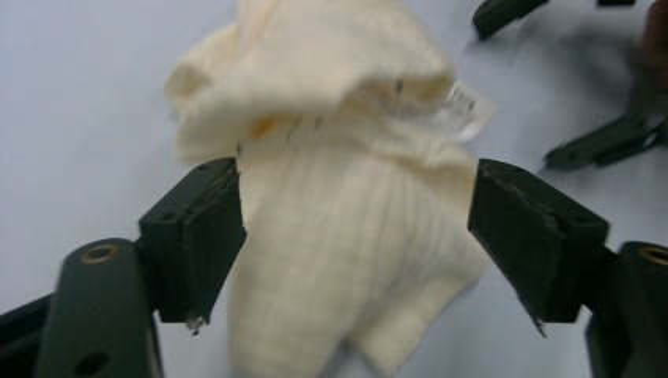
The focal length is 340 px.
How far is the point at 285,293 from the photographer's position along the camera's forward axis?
0.100 m

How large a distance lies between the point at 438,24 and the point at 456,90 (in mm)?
58

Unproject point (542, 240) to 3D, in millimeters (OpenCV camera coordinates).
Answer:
(44, 11, 71)

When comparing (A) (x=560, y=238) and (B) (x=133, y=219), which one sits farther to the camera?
(B) (x=133, y=219)

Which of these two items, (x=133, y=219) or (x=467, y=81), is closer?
(x=133, y=219)

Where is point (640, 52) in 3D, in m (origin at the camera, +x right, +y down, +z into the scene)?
(0.206, -0.091, 0.227)

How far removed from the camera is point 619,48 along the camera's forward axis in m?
0.227

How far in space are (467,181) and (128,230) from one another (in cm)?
15.0

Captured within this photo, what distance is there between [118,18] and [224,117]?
0.428ft

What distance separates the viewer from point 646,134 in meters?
0.151

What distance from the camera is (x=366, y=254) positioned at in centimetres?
10.2

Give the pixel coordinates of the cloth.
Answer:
(339, 237)

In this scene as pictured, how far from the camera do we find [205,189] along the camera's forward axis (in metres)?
0.082

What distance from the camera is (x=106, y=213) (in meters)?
0.149

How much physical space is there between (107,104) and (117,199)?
0.053m

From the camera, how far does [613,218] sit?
0.177 m

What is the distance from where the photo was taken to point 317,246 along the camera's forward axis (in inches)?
4.03

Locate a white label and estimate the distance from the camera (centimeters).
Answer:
(463, 106), 19.0 centimeters

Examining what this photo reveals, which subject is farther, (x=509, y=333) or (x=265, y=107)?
(x=509, y=333)
